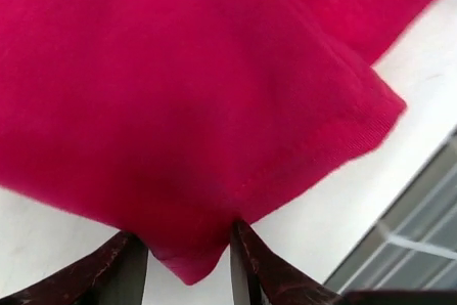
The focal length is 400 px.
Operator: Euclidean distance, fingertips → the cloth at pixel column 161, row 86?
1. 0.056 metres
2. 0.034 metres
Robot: 1
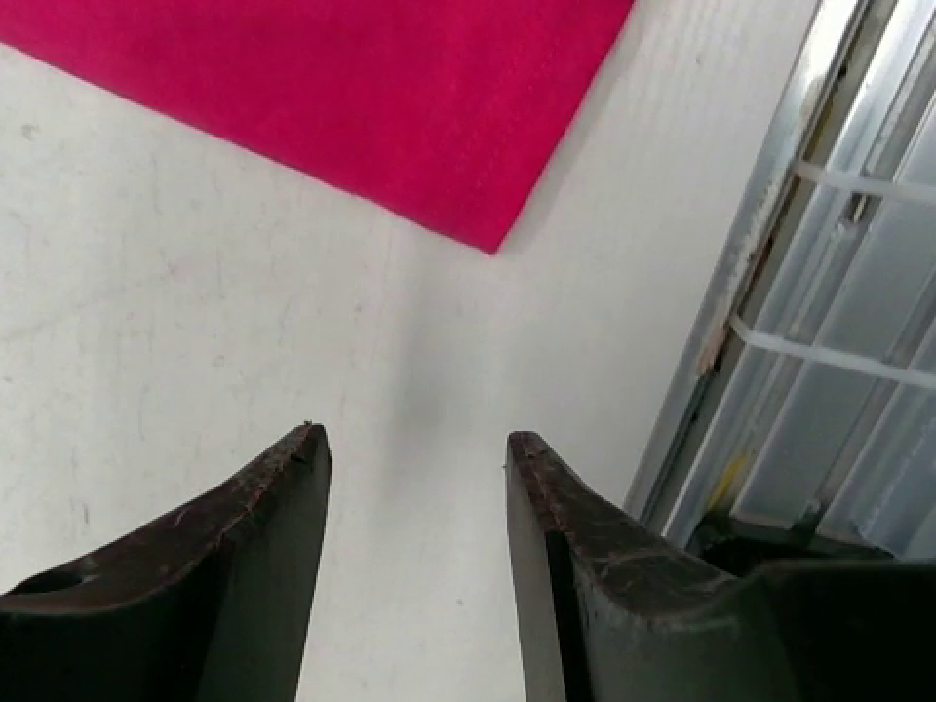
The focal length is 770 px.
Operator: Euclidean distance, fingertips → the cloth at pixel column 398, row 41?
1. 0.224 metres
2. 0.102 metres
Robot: 2
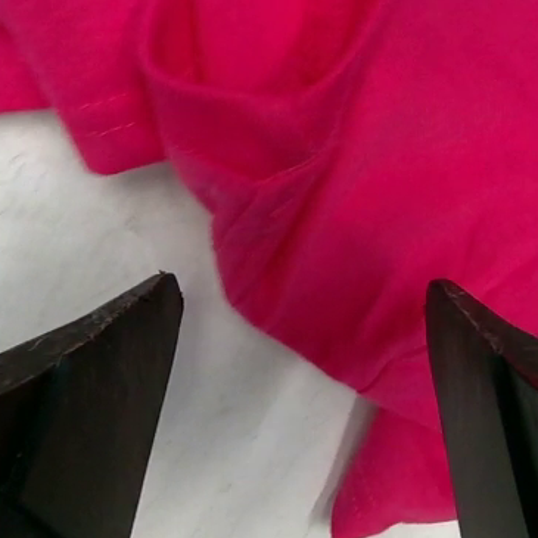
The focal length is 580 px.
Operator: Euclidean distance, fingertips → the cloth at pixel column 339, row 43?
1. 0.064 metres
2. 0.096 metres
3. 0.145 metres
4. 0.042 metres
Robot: 1
